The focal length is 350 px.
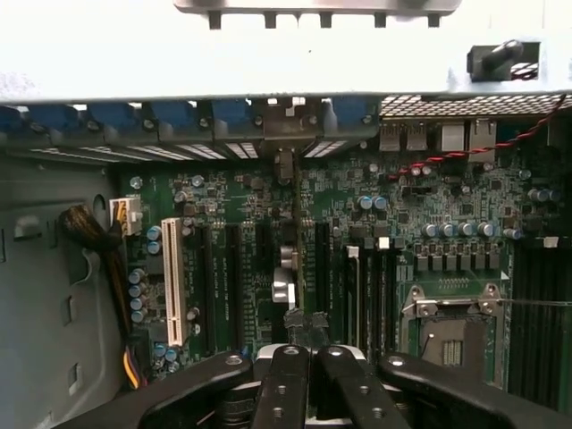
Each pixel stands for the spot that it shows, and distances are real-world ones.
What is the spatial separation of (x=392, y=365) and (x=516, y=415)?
0.031 meters

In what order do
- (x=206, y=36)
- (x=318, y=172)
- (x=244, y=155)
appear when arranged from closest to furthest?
(x=206, y=36) → (x=244, y=155) → (x=318, y=172)

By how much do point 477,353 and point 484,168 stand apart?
0.444ft

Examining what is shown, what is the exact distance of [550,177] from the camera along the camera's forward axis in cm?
24.8

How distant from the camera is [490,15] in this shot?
0.835 ft

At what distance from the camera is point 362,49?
90mm

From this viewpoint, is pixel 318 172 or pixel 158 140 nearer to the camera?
pixel 158 140

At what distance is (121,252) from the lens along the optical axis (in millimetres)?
235

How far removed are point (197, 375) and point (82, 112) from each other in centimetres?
10.1

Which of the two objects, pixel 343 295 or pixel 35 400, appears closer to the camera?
pixel 35 400

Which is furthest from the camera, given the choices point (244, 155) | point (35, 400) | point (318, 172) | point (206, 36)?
point (318, 172)

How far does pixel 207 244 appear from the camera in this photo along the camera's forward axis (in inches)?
9.44

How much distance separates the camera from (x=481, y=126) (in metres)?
0.214

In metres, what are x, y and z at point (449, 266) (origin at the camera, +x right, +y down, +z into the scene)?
(0.114, 0.033, 0.244)

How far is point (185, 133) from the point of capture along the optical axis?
0.132 metres

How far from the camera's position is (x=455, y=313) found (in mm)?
253

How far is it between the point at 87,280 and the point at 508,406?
0.210 m

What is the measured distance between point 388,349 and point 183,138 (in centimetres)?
20.7

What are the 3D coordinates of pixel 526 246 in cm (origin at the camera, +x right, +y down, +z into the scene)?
(17.1, 1.9, 24.6)

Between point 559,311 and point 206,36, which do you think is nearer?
point 206,36

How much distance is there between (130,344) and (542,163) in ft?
1.013

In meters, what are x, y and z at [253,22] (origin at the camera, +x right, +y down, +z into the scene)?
(-0.023, -0.140, 0.249)

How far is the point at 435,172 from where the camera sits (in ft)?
0.801
